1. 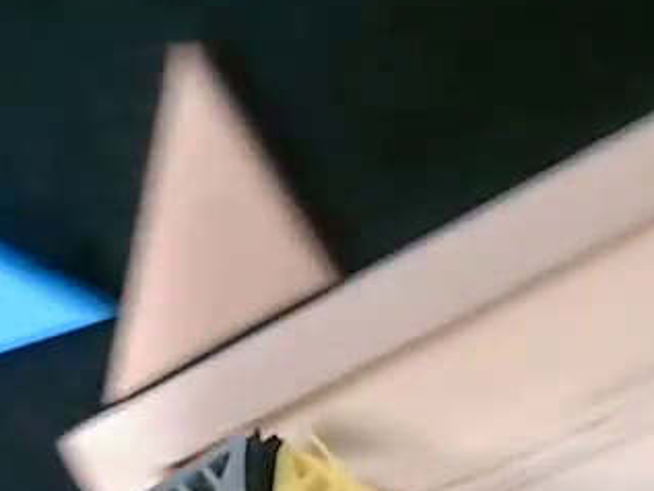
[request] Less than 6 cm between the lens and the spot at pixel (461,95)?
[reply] no
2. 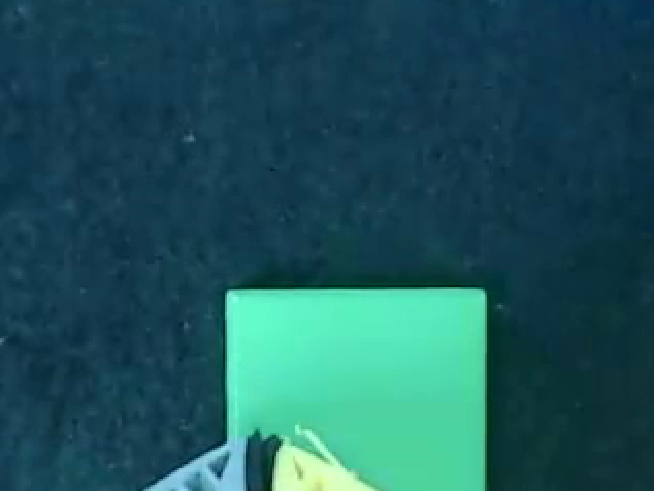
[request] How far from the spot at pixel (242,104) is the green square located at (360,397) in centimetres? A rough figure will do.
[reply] The Euclidean distance from the green square located at (360,397) to the spot at pixel (242,104) measures 4 cm.
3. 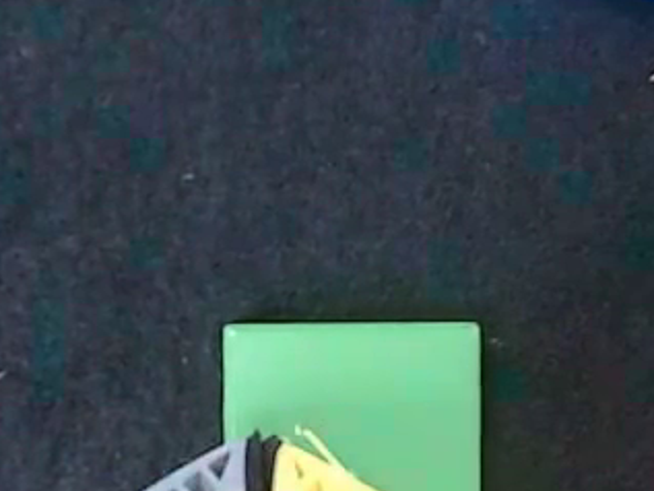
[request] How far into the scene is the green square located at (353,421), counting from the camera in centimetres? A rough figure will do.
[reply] Along the camera's viewing axis, the green square located at (353,421) is 13 cm out.
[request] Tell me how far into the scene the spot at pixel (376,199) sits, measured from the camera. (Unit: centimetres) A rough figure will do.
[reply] The distance from the camera to the spot at pixel (376,199) comes out to 13 cm.
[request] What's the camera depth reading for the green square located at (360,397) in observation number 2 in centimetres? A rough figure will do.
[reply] The distance between the lens and the green square located at (360,397) in observation number 2 is 12 cm.
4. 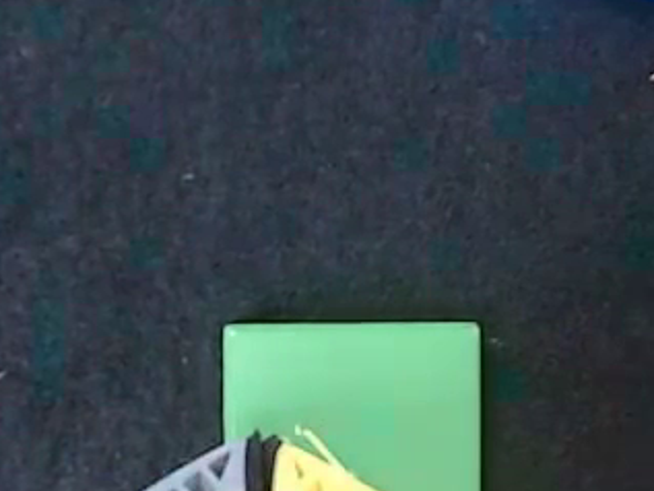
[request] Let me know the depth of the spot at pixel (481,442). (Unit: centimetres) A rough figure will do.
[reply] The camera is separated from the spot at pixel (481,442) by 13 cm.
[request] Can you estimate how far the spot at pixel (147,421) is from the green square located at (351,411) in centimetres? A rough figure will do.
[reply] The distance from the green square located at (351,411) to the spot at pixel (147,421) is 3 cm.
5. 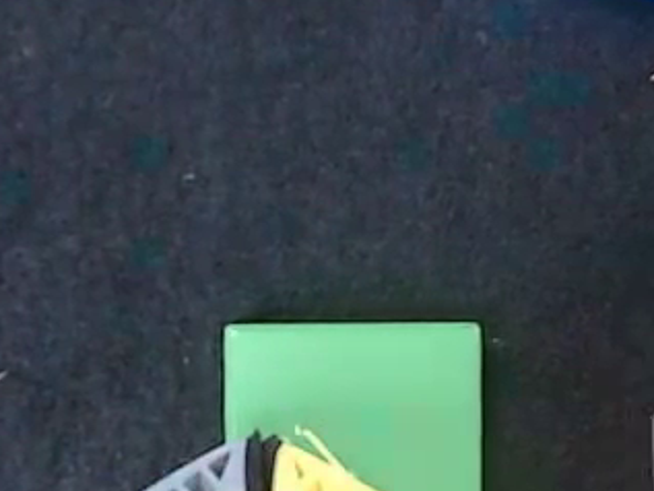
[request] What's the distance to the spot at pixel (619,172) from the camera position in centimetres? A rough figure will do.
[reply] The spot at pixel (619,172) is at a depth of 14 cm.
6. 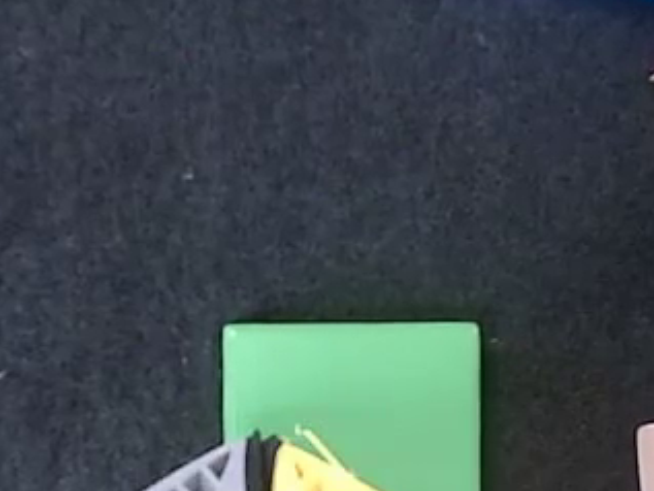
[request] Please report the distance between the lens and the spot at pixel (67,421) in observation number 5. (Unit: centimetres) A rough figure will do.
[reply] Seen from the camera, the spot at pixel (67,421) in observation number 5 lies at a depth of 13 cm.
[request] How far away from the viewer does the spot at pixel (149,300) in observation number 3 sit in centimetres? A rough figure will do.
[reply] Looking through the camera, the spot at pixel (149,300) in observation number 3 is about 13 cm away.
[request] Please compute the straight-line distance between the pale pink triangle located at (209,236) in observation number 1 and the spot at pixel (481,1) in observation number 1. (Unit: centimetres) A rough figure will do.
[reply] As the crow flies, the pale pink triangle located at (209,236) in observation number 1 to the spot at pixel (481,1) in observation number 1 is 4 cm.
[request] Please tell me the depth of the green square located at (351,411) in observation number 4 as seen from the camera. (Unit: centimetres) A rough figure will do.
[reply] The picture puts the green square located at (351,411) in observation number 4 at a depth of 13 cm.
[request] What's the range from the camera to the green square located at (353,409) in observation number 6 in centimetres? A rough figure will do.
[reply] Relative to the camera, the green square located at (353,409) in observation number 6 sits at a depth of 13 cm.
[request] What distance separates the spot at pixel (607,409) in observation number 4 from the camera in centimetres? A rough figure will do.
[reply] The spot at pixel (607,409) in observation number 4 is at a depth of 13 cm.
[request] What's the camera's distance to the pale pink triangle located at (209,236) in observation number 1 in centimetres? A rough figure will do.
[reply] Along the camera's viewing axis, the pale pink triangle located at (209,236) in observation number 1 is 11 cm out.
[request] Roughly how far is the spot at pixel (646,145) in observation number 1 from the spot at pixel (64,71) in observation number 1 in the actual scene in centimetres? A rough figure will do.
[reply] The Euclidean distance from the spot at pixel (646,145) in observation number 1 to the spot at pixel (64,71) in observation number 1 measures 7 cm.
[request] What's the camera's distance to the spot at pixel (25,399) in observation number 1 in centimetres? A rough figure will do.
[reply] The spot at pixel (25,399) in observation number 1 lies at roughly 12 cm from the camera.
